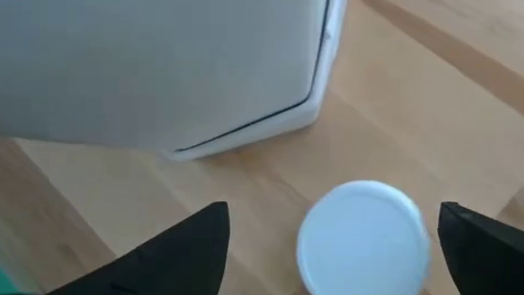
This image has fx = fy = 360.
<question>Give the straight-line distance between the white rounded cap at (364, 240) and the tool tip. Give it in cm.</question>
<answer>1.6 cm</answer>
